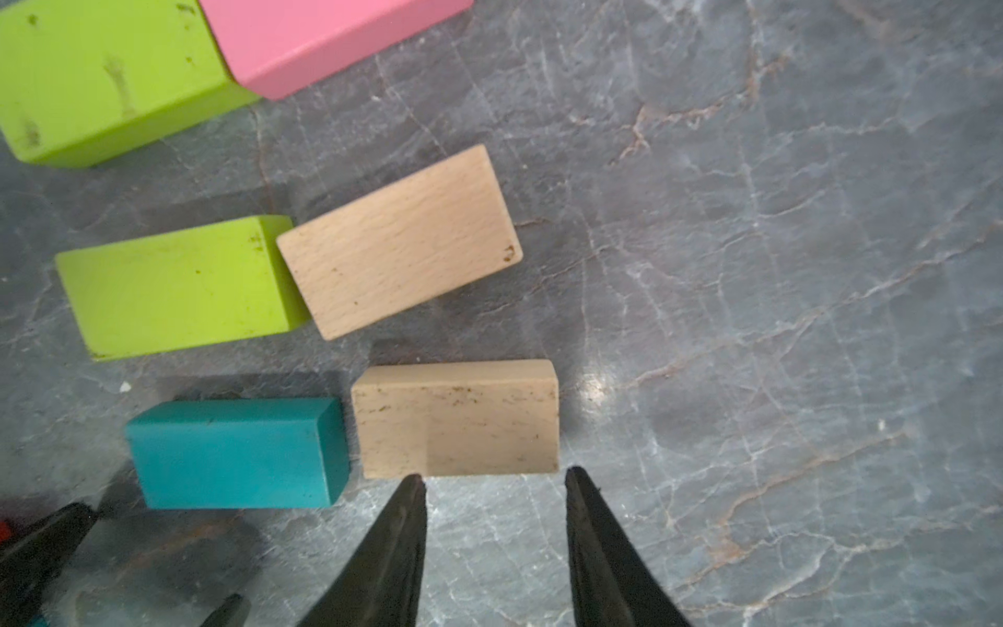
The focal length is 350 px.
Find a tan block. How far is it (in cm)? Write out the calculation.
Pixel: (444, 419)
Edges: (356, 422), (558, 415)
Span in the image = √((558 − 356)² + (422 − 415)²) = 202 px
Real span ≈ 6.0 cm
Depth = focal length × real span ÷ span in the image = 350 × 6.0 ÷ 202 = 10.4 cm
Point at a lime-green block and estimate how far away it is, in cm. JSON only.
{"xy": [200, 286], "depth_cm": 9.5}
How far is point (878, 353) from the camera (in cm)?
10.8
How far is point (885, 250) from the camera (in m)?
0.10
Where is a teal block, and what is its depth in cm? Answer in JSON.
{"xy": [217, 453], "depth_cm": 10.9}
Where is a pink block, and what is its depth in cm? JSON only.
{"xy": [290, 42], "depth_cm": 8.2}
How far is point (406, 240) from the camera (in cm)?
9.1
